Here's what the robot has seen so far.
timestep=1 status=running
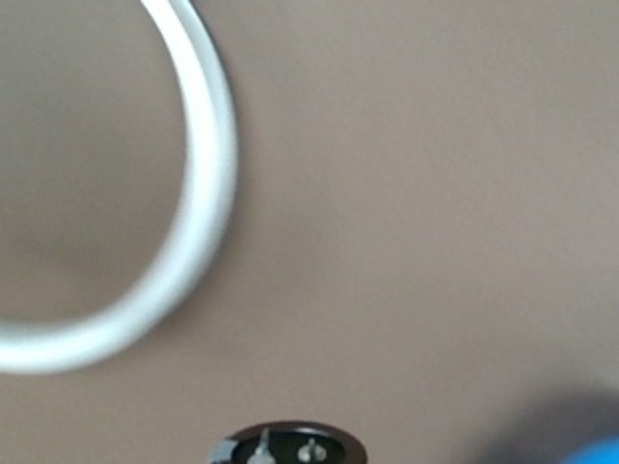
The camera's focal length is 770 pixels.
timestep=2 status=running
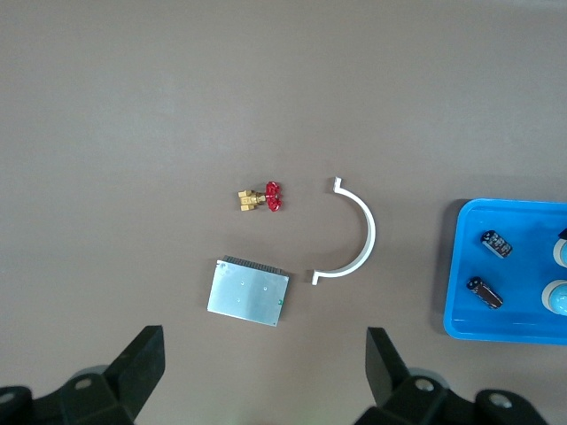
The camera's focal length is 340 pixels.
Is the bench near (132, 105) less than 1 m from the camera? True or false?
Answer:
true
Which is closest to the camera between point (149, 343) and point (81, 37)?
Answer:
Point (149, 343) is closest.
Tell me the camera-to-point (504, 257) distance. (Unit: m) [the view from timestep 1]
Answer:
Around 0.271 m.
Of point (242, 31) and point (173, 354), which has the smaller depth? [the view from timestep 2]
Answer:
It looks like point (242, 31) is nearer.
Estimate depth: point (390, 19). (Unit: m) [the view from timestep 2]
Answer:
0.577 m or so.
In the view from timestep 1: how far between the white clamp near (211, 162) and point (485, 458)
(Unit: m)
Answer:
The distance is about 0.148 m.
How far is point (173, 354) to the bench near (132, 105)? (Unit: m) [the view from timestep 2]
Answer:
Approximately 0.475 m.
